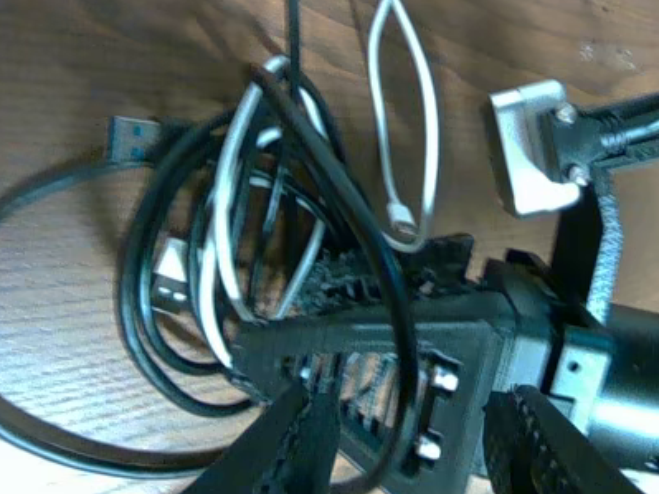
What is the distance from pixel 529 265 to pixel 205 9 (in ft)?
0.526

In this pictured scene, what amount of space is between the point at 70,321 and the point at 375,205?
0.133m

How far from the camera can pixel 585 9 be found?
35.3 centimetres

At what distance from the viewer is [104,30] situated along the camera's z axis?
0.189 metres

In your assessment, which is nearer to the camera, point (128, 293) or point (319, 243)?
point (128, 293)

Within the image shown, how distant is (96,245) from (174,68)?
0.068 metres

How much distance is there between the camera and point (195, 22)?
205 mm

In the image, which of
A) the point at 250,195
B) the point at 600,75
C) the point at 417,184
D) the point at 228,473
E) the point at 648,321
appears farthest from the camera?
the point at 600,75

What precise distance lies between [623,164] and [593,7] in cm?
27.3

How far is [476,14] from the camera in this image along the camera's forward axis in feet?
0.951

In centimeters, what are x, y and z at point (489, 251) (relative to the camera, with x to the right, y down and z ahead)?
(9.5, 0.3, 30.8)

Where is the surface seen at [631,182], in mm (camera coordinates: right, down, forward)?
(246, -52, 405)

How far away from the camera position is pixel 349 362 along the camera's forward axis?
156mm

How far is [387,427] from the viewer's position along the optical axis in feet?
0.498

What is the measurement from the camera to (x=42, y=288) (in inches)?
7.27

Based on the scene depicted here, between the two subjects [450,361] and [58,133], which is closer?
[450,361]

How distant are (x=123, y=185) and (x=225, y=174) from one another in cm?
3.8

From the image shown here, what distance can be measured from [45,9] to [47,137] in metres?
0.040

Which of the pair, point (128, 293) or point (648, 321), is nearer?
point (648, 321)

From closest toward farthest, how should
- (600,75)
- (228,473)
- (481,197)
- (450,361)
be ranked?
1. (228,473)
2. (450,361)
3. (481,197)
4. (600,75)

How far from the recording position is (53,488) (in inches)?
7.52

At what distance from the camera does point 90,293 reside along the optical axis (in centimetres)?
19.3

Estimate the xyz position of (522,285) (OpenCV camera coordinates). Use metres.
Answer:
(0.060, 0.012, 0.159)
